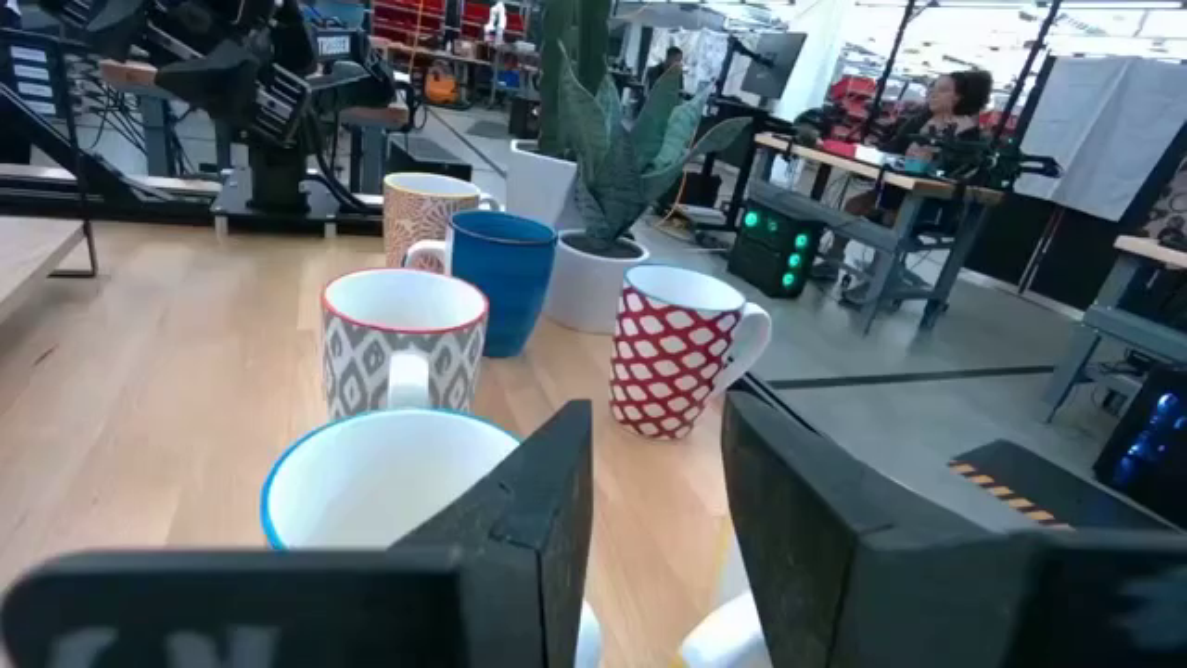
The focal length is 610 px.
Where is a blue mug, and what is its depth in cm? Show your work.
Pixel: (496, 251)
Edges: (452, 217), (539, 314)
Apparent span = sqrt((539 - 452)^2 + (314 - 217)^2) = 130 px
Real span: about 10.3 cm
Depth = focal length * real span / apparent span = 610 * 10.3 / 130 = 48.3 cm
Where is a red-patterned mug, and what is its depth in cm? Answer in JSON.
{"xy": [687, 314], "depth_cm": 37.3}
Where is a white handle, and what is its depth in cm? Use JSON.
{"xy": [752, 333], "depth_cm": 43.0}
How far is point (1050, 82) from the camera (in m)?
3.854
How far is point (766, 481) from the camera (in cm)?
8.4
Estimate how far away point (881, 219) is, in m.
3.417
